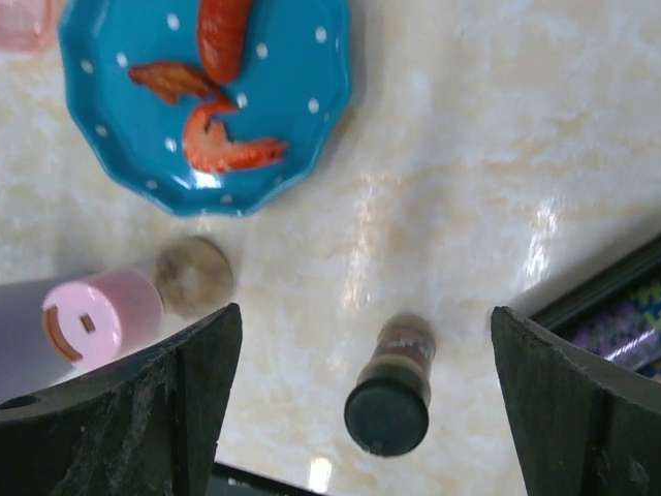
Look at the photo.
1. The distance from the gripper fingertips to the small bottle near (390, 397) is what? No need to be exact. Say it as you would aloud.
eight centimetres
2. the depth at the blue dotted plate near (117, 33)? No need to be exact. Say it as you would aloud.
thirty centimetres
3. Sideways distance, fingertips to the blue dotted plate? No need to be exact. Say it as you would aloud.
left seventeen centimetres
